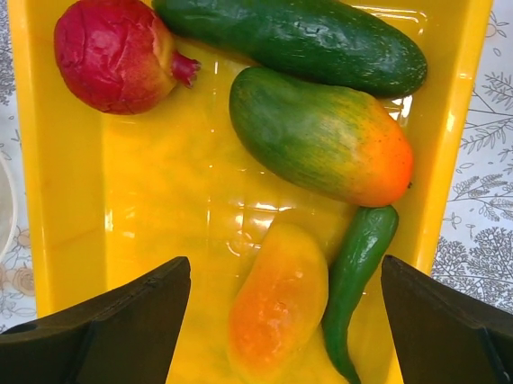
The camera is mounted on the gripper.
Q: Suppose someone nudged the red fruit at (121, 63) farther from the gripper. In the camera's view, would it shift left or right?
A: left
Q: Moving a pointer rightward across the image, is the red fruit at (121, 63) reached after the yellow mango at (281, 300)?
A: no
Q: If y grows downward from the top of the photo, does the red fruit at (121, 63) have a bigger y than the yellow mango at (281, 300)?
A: no
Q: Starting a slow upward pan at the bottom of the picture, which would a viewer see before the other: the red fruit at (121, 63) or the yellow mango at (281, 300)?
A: the yellow mango
